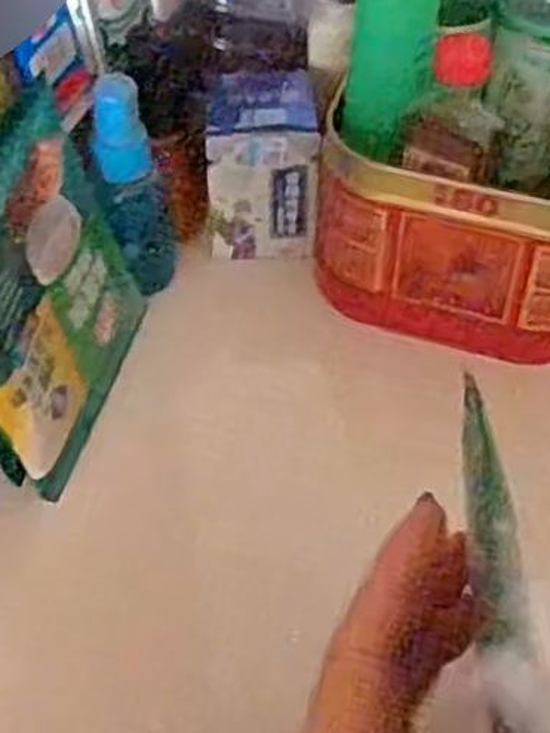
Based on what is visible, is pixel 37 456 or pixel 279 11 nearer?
pixel 37 456

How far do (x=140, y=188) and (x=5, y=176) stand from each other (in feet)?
0.319

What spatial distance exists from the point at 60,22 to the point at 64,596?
12.13 inches

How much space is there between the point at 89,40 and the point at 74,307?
5.01 inches

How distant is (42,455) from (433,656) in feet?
0.693

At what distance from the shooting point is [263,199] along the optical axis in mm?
504

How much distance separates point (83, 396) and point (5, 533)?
0.474ft

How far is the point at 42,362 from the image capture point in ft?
1.383

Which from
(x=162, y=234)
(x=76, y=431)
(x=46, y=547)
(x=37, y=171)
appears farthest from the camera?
(x=46, y=547)

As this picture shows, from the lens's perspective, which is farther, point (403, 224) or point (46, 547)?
point (46, 547)

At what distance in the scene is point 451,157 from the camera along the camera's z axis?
1.428 feet

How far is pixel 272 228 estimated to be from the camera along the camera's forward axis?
52.0cm

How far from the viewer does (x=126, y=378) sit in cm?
59.5

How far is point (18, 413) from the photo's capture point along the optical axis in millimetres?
412

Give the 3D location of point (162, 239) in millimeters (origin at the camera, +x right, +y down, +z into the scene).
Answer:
(-57, -65, 513)

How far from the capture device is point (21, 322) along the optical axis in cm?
41.0

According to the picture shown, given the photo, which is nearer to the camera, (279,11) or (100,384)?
(100,384)

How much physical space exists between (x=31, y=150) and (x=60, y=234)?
0.040 meters

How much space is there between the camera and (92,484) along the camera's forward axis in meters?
0.589

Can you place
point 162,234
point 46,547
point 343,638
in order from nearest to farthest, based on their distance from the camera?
point 343,638
point 162,234
point 46,547

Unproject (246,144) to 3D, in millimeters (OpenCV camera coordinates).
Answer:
(-13, -106, 479)

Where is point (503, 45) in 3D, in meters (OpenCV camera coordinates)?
(0.107, -0.150, 0.469)

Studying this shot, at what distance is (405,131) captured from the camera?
1.449 feet
